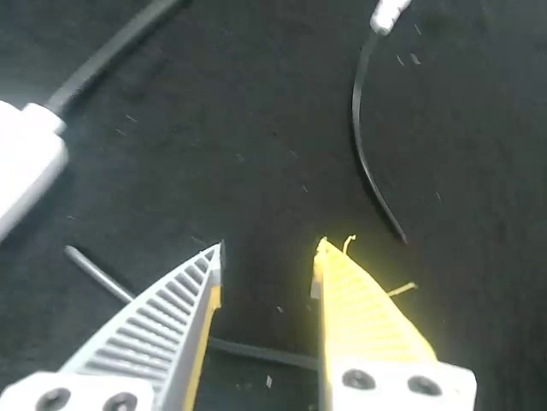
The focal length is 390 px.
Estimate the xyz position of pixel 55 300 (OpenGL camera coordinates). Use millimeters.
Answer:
(-79, -38, -149)

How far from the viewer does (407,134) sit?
0.731ft

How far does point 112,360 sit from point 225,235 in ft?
0.32

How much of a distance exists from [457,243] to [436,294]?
1.29 inches

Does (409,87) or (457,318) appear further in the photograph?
(409,87)

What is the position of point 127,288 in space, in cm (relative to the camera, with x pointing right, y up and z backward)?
(-5.5, -3.5, -15.7)

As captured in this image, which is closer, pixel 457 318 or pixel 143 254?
pixel 143 254

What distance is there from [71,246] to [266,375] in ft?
0.32

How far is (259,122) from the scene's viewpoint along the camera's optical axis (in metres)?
0.20

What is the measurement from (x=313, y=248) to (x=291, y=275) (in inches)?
0.69

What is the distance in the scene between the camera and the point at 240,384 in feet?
0.54

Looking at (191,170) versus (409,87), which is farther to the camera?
(409,87)

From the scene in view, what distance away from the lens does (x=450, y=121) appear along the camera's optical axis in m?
0.23

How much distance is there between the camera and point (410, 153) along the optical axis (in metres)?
0.22

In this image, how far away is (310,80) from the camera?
8.30 inches

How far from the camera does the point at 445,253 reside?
21.1cm

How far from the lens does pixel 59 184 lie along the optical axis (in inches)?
5.90

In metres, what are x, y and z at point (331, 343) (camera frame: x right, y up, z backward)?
(0.015, -0.032, -0.086)

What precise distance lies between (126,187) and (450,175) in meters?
0.18

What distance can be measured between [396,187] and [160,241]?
127 millimetres

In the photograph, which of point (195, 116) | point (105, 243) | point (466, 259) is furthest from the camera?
point (466, 259)

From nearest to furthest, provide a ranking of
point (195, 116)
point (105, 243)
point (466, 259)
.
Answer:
point (105, 243)
point (195, 116)
point (466, 259)

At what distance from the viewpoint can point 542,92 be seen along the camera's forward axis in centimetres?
26.8
